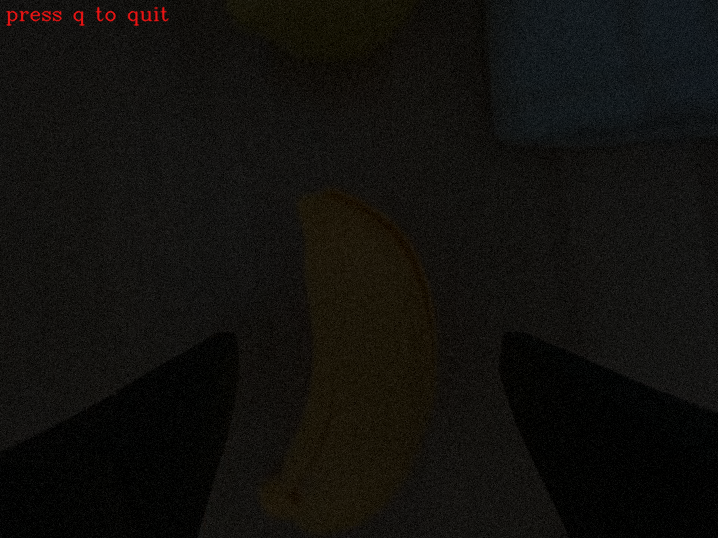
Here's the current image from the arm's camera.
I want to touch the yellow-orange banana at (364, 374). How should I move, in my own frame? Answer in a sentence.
To bring the fingertips to the yellow-orange banana at (364, 374), the gripper must move 0.1 in left, 0.4 in down and 0.3 in forward.
